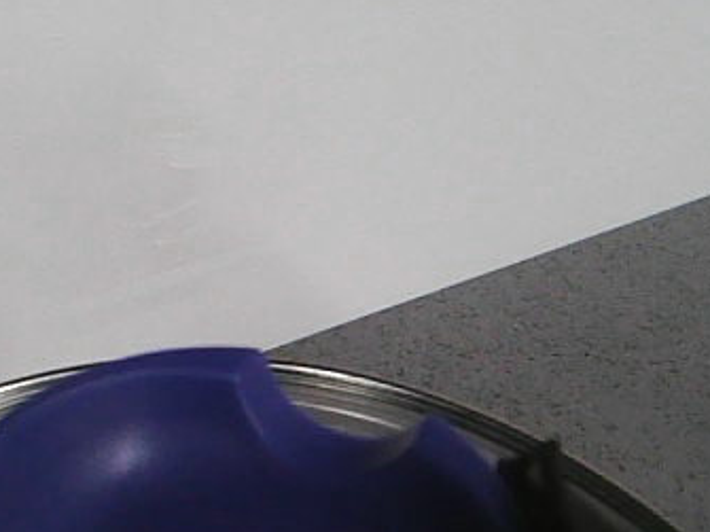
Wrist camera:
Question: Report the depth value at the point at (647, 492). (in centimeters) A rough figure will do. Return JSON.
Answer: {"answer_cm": 40}

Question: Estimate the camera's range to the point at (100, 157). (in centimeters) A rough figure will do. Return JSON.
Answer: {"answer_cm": 38}

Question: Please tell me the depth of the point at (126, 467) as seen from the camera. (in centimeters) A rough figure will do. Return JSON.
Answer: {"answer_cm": 11}

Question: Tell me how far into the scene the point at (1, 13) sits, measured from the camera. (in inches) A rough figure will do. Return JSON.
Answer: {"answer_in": 13}

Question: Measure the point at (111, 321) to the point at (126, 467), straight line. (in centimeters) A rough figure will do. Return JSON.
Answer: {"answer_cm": 31}

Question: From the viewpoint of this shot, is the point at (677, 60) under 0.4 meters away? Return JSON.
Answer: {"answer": false}

